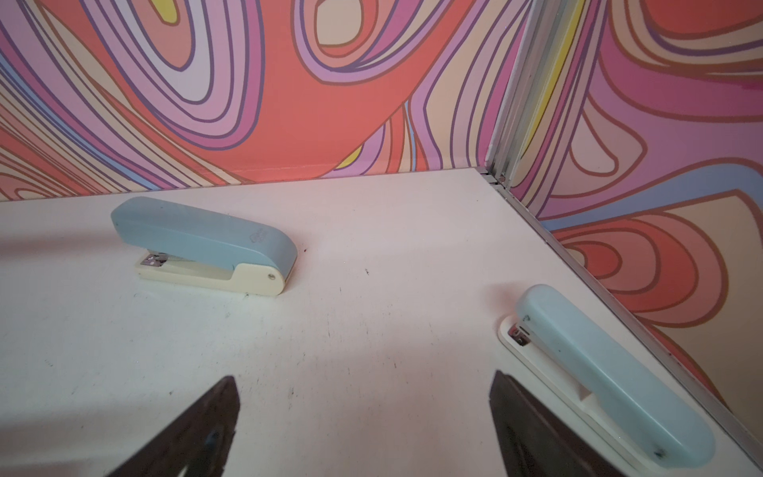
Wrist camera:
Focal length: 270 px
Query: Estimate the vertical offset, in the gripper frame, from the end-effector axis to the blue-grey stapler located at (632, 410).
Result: 5.7 cm down.
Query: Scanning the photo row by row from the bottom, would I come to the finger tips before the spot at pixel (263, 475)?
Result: No.
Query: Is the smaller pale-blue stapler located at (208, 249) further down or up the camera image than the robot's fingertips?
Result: Up.
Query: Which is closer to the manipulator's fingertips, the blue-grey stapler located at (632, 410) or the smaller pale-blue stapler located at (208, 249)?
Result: The blue-grey stapler.
